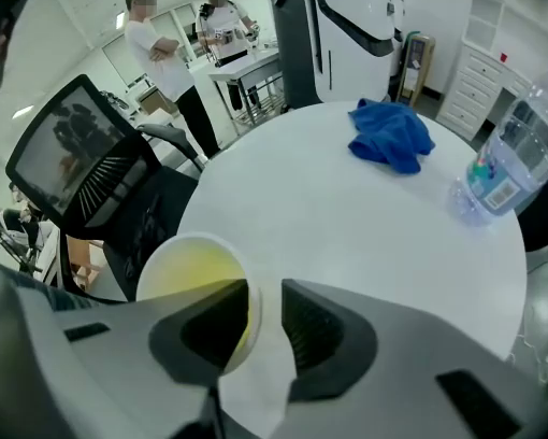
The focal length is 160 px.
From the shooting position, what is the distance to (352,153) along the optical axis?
0.191 m

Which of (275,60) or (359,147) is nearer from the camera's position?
(359,147)

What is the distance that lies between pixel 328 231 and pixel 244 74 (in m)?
1.365

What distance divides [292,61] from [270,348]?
1.269m

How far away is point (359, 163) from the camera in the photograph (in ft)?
0.603

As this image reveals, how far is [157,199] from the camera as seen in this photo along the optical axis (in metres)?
0.506

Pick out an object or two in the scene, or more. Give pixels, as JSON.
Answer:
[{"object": "yellow cup", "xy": [184, 271]}]

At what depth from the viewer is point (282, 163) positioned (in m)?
0.211

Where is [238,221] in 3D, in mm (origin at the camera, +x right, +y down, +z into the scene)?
(-42, 2, 185)

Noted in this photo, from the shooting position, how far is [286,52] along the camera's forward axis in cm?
71.0

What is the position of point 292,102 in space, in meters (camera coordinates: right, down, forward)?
(0.153, -0.877, 1.035)

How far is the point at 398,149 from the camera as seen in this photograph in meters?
0.149

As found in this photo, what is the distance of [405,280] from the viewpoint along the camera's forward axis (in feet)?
0.400

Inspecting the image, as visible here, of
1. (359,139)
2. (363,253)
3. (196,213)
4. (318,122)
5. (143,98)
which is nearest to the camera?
(363,253)

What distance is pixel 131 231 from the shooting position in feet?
1.562

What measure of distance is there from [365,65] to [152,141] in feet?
4.395

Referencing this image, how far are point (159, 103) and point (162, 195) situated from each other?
2.883 m
